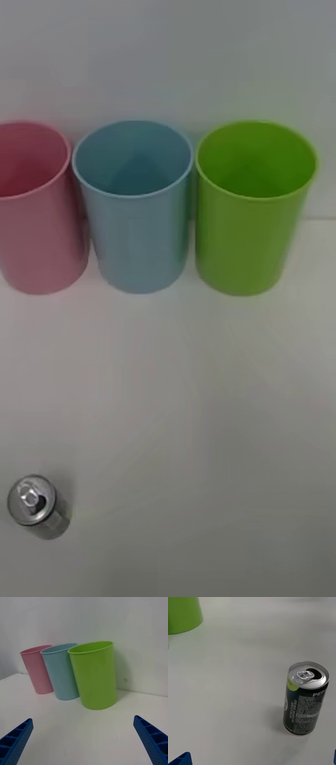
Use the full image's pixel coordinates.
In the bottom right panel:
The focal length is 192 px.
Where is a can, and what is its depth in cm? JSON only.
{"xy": [305, 704], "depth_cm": 24.2}
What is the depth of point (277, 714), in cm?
32.6
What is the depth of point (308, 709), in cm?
24.9
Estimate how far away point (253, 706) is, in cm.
34.0
